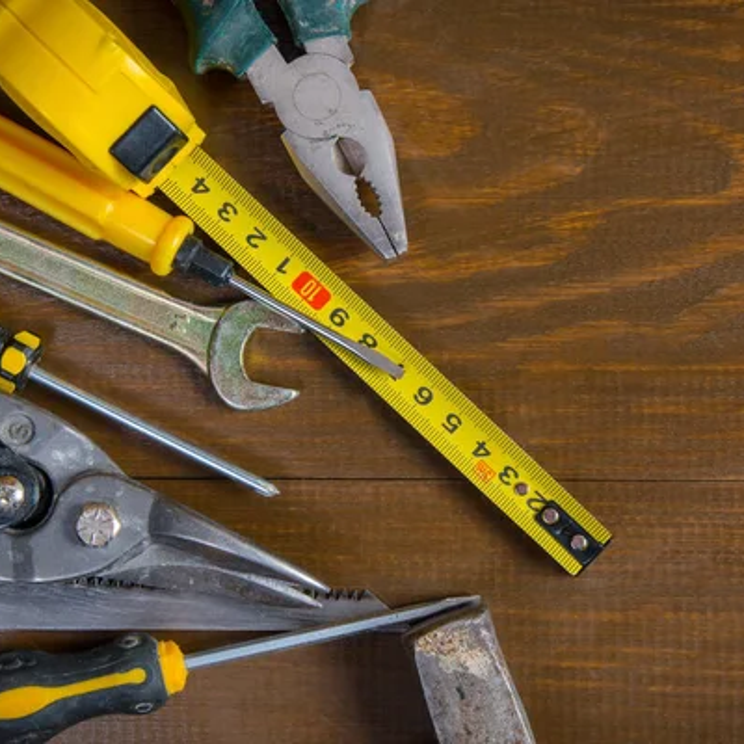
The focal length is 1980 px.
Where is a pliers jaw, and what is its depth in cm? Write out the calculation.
Location: (337, 142)
Opposite edges: (274, 49), (404, 252)
Span in pixels = √((404 − 274)² + (252 − 49)²) = 241 px
Physical span ≈ 6.1 cm
Depth = focal length × physical span ÷ span in pixels = 1980 × 6.1 ÷ 241 = 50.1 cm
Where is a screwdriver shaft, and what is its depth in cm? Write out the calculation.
Location: (324, 631)
Opposite edges: (186, 664), (477, 597)
Span in pixels = √((477 − 186)² + (664 − 597)²) = 299 px
Physical span ≈ 7.7 cm
Depth = focal length × physical span ÷ span in pixels = 1980 × 7.7 ÷ 299 = 51.0 cm
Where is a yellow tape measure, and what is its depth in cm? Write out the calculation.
Location: (419, 376)
Opposite edges: (181, 164), (594, 555)
Span in pixels = √((594 − 181)² + (555 − 164)²) = 569 px
Physical span ≈ 14.8 cm
Depth = focal length × physical span ÷ span in pixels = 1980 × 14.8 ÷ 569 = 51.5 cm
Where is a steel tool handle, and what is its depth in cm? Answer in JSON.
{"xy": [34, 261], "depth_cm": 51.5}
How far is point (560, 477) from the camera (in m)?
0.523
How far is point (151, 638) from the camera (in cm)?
51.2
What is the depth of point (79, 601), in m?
0.518
